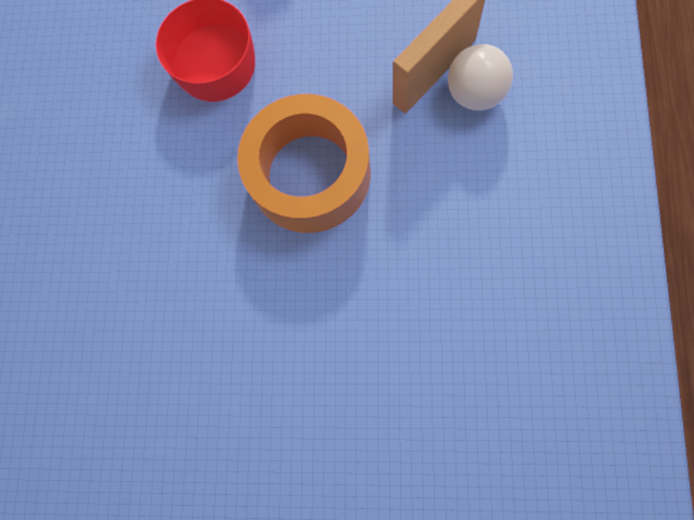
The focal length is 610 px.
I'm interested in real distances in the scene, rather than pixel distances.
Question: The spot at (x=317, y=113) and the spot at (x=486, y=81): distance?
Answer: 5.8 inches

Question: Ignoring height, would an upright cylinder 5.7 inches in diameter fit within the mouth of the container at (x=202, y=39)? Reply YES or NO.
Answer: NO

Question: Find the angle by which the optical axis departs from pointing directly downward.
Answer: 13°

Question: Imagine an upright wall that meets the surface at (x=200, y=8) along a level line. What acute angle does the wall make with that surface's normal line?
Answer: 87°

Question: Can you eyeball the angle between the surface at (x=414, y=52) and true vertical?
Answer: 90°

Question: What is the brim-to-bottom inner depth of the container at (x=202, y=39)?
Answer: 1.4 inches

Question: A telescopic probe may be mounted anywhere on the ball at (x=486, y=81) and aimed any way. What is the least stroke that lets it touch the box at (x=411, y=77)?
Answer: 0.3 inches

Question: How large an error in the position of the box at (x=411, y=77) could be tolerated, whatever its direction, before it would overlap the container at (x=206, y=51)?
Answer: 5.3 inches

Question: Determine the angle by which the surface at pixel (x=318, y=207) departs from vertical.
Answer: 90°

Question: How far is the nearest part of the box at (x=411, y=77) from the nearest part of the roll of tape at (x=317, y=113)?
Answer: 1.8 inches

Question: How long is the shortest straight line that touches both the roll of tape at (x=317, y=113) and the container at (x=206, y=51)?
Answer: 2.0 inches

